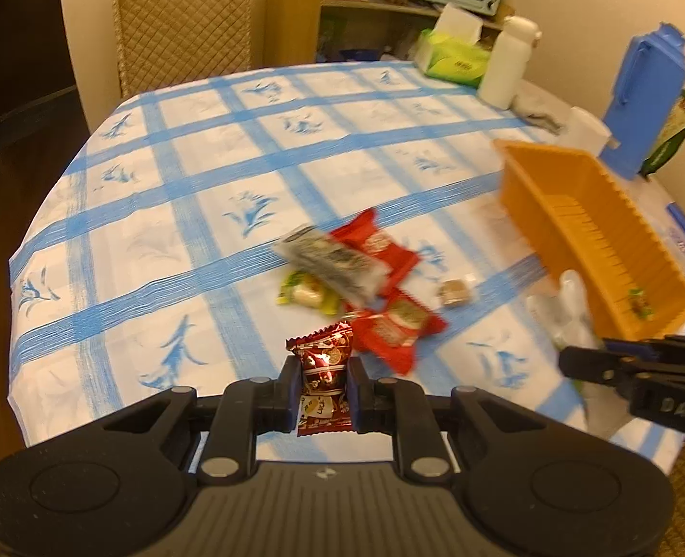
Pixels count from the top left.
Question: please estimate depth for pixel column 335, row 337
Measure in meters. Use a full sentence.
Answer: From the look of it, pixel column 335, row 337 is 0.158 metres from the camera.

Question: Work out which of pixel column 42, row 241 and pixel column 285, row 156 is closer to the camera. Use a full sentence.
Answer: Between pixel column 285, row 156 and pixel column 42, row 241, the nearer to the camera turns out to be pixel column 42, row 241.

Question: Can you tell if pixel column 360, row 415 is more than 0.12 metres away from the camera? Reply YES or NO.
Answer: NO

Question: Measured from the camera, is pixel column 151, row 196 farther than pixel column 412, row 11? Reply YES or NO.
Answer: NO

Question: From the camera, how far is pixel column 130, row 240? Measure in meters. Use a full sentence.
Answer: In this image, the depth of pixel column 130, row 240 is roughly 0.280 metres.

Question: What's the as-the-crow-flies distance from pixel column 412, row 11 to pixel column 360, row 415? Measure in meters. Use a full sentence.
Answer: The distance from pixel column 412, row 11 to pixel column 360, row 415 is 1.274 metres.

